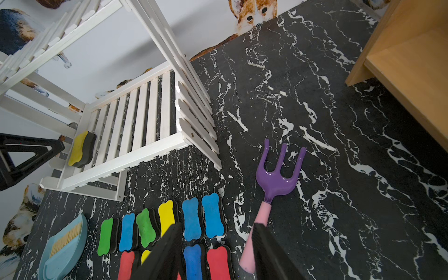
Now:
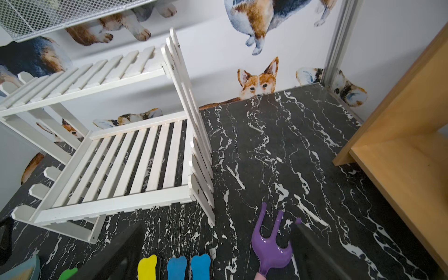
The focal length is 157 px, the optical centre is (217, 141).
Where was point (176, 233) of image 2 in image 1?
[187, 180]
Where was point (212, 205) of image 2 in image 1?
[217, 152]
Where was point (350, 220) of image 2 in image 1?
[362, 141]
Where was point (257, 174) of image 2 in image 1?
[259, 114]
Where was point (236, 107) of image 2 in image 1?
[233, 46]
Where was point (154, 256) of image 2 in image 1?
[170, 201]
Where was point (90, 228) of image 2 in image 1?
[115, 189]
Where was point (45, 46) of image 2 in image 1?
[18, 20]
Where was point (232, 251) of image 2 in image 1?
[239, 187]
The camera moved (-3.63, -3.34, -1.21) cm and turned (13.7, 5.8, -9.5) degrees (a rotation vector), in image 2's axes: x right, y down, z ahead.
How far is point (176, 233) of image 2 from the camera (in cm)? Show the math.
Match in image 1: (187, 180)
Lens distortion: small, but non-square pixels can throw off triangulation
Depth ≈ 34.4 cm
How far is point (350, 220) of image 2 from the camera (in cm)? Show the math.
Match in image 1: (362, 141)
Lens distortion: small, but non-square pixels can throw off triangulation
Depth ≈ 29.3 cm
